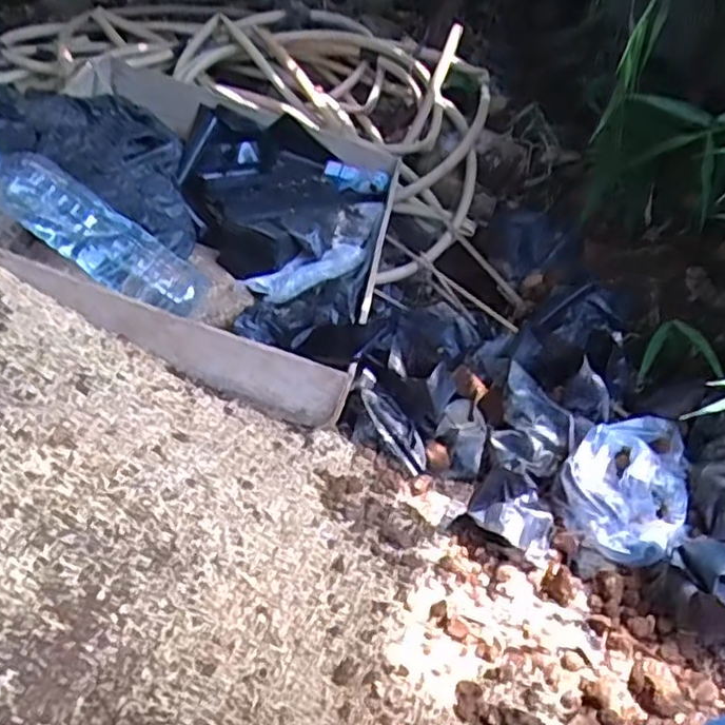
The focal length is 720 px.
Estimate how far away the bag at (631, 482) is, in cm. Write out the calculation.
Edge pixels: (634, 417), (634, 567)
Real size: about 18.5 cm
Size in the image = 567 - 417 = 150 px
Depth = focal length * real size / size in the image = 720 * 18.5 / 150 = 88.8 cm
